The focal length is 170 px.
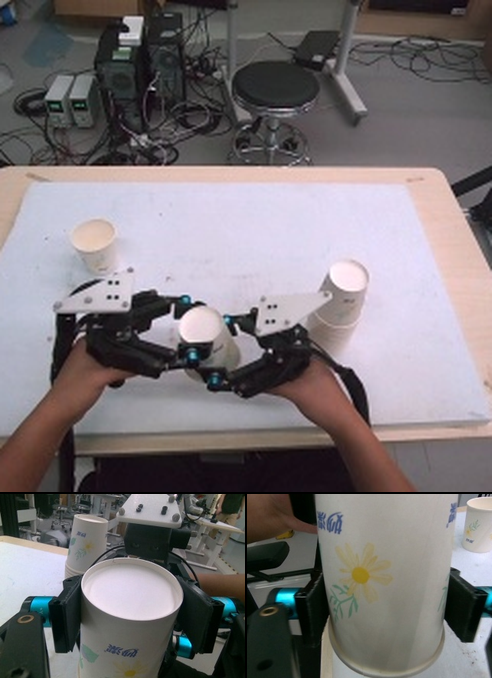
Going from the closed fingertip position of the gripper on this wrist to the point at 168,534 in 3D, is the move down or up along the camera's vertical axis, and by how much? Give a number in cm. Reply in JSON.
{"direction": "up", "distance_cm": 5.0}

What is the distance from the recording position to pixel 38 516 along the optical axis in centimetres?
317.5

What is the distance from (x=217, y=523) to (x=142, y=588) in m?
3.026

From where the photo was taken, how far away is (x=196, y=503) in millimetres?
2646

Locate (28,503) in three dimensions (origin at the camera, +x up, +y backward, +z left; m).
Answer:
(1.227, -2.365, 1.397)

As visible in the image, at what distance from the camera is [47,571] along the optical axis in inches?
17.11

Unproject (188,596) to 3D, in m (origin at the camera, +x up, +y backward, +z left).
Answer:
(-0.005, -0.088, -0.034)

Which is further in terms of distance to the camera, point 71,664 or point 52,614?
point 71,664

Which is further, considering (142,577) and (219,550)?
(219,550)

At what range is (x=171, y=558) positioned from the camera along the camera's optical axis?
0.177 m

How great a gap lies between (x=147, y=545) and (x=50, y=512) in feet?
12.322

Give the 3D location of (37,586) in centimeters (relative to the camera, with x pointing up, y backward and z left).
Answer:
(-0.1, -36.4, 19.2)

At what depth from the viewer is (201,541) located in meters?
3.372

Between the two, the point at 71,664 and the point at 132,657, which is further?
the point at 71,664

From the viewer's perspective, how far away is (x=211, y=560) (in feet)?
9.008

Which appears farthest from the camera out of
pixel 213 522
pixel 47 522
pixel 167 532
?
pixel 47 522

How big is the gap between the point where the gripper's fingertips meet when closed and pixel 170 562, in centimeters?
8.0

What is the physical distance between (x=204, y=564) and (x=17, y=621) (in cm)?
318.1

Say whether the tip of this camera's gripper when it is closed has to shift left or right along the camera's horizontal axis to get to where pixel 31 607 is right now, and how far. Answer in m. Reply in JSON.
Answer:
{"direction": "left", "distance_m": 0.048}

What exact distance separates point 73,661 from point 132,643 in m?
0.196

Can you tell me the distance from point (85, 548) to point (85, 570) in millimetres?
35

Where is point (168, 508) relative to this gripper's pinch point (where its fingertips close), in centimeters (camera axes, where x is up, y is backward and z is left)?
(7.1, -2.8, -3.5)

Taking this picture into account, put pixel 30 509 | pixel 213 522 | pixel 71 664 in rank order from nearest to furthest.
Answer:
pixel 71 664 < pixel 30 509 < pixel 213 522

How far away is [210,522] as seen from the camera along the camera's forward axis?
8.155 feet

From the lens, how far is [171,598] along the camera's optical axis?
3.27 inches

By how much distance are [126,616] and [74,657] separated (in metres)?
0.202

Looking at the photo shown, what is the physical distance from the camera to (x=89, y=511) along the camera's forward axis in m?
3.673
